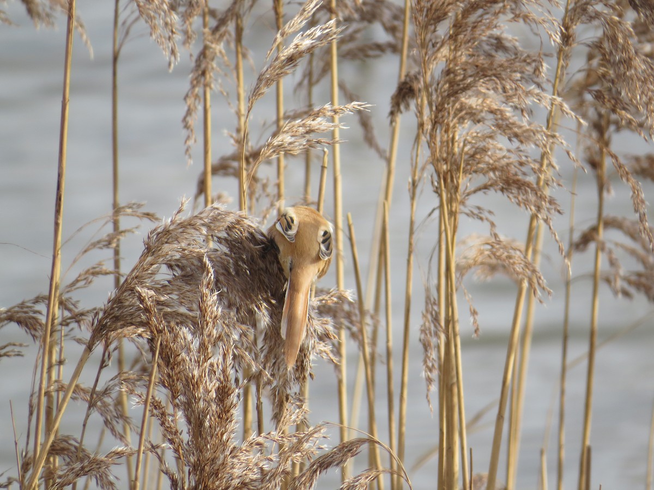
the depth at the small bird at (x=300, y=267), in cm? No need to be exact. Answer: Roughly 67 cm.
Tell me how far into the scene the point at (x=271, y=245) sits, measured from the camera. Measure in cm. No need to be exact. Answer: That's 71 cm.
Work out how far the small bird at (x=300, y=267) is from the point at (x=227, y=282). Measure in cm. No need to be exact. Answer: The distance is about 5 cm.
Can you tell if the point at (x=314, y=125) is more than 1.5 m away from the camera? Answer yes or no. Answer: no
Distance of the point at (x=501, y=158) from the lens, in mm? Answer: About 750 mm from the camera.
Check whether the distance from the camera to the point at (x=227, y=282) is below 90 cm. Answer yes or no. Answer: yes
